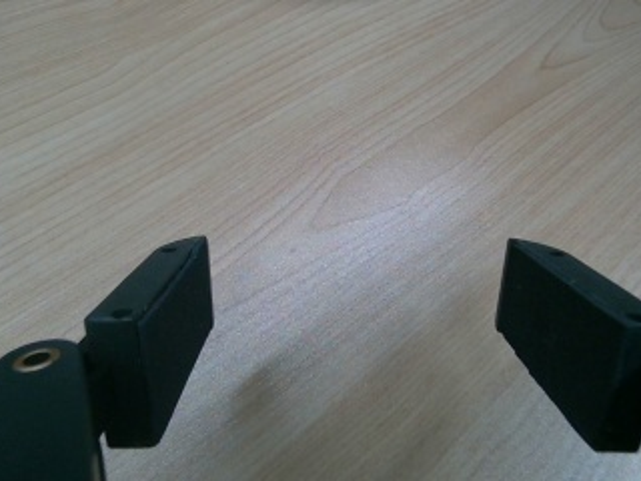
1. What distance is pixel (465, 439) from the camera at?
Roughly 0.108 meters.
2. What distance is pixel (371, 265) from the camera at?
Roughly 0.135 meters.
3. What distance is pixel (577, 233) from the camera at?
Roughly 0.140 meters.
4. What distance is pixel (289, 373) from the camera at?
Roughly 0.117 meters.
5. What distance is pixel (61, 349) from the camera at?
Roughly 0.065 meters.
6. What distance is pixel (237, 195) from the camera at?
Roughly 0.151 meters.
